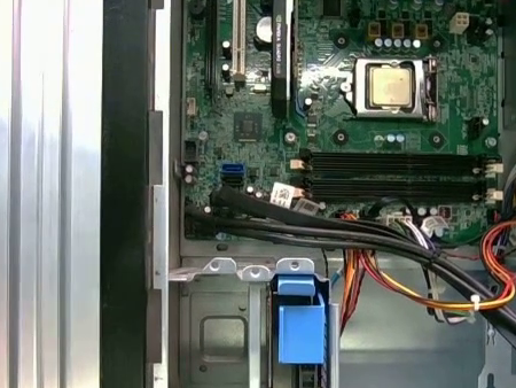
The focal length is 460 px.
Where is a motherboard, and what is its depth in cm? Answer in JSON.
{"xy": [341, 87], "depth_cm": 34.6}
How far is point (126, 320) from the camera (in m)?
0.186
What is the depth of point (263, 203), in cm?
27.7
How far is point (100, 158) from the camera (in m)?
0.186
